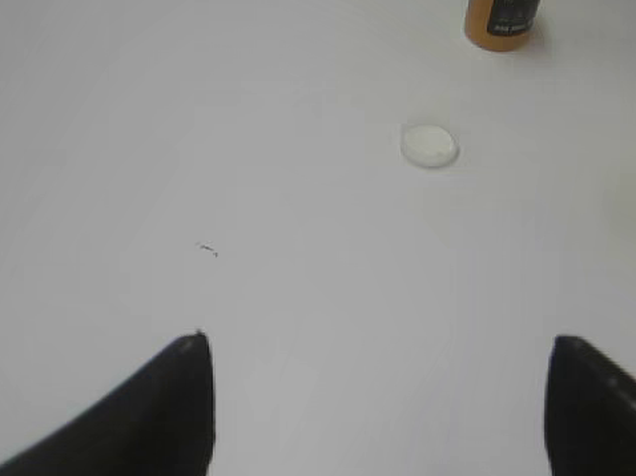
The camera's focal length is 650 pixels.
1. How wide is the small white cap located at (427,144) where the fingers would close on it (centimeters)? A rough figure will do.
About 4 cm.
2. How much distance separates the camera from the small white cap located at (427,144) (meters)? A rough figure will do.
Somewhere near 0.44 m.
